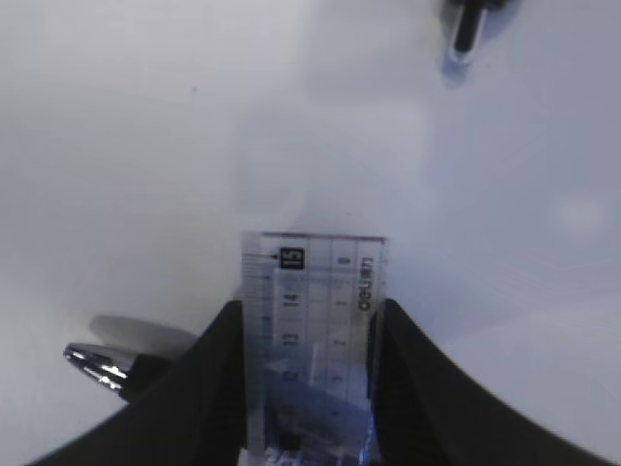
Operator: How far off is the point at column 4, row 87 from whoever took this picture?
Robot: 10.5 centimeters
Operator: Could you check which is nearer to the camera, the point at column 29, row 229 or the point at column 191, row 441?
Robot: the point at column 191, row 441
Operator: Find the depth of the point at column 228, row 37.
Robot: 10.3 centimeters
